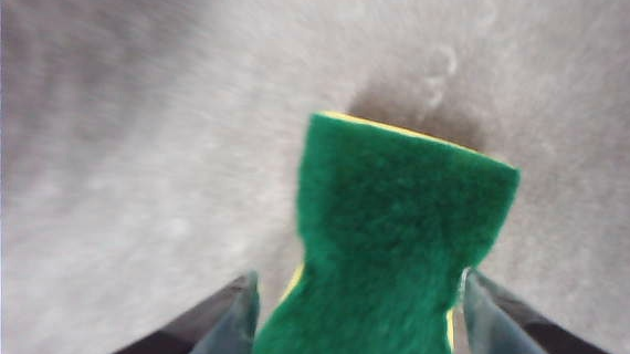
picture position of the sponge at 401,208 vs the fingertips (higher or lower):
Higher
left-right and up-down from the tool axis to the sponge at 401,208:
Right 1.2 centimetres, up 1.1 centimetres
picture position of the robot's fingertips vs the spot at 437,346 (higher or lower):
Higher
